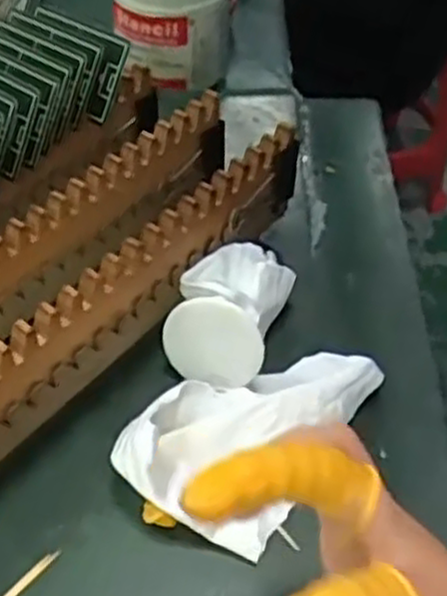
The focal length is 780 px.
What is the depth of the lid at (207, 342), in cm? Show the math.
Edges: (162, 343), (264, 343)
Physical span ≈ 5.2 cm
Apparent span = 264 − 162 = 102 px
Depth = focal length × physical span ÷ apparent span = 780 × 5.2 ÷ 102 = 39.8 cm
